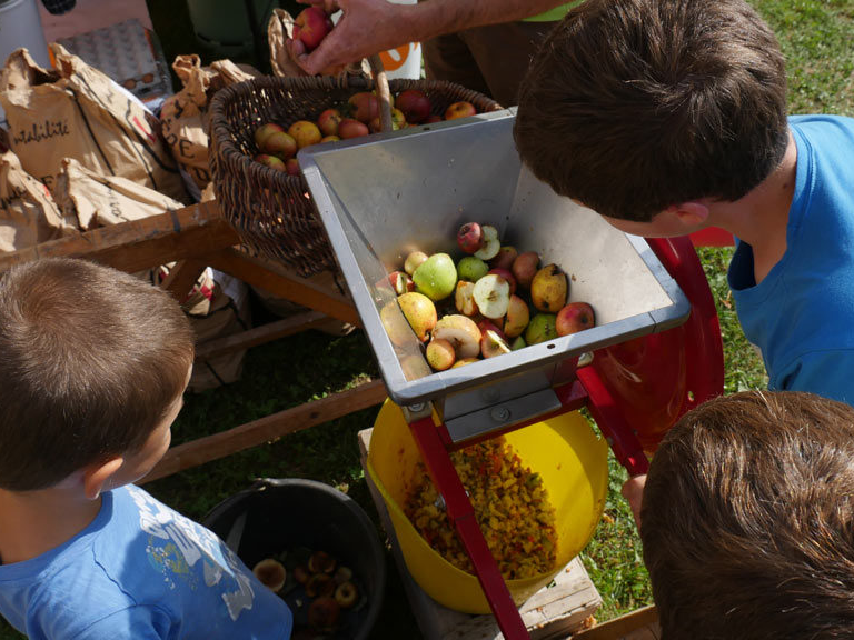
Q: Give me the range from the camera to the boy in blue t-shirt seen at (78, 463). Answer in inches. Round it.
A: about 34 in
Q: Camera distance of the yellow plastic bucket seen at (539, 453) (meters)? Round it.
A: about 1.50 m
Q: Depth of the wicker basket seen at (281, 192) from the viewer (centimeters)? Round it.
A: about 118 cm
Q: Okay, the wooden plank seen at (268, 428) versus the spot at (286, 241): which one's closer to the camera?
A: the spot at (286, 241)
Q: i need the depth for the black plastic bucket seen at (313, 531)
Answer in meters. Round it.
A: about 1.46 m
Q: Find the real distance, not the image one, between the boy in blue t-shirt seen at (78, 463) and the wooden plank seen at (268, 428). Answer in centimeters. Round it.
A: about 74 cm
